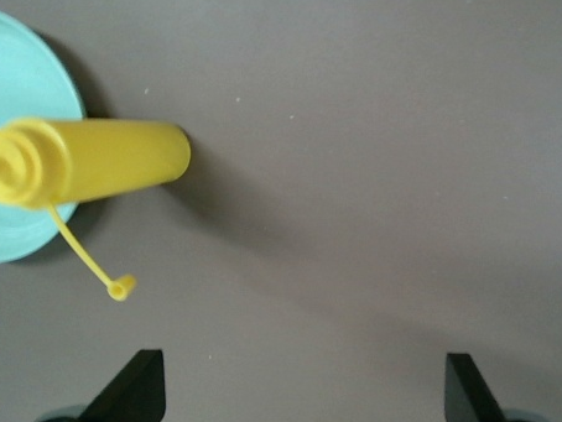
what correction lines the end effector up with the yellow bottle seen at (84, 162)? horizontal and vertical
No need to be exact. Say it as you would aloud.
left five inches, then up two inches
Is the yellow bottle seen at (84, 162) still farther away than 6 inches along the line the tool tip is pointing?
no
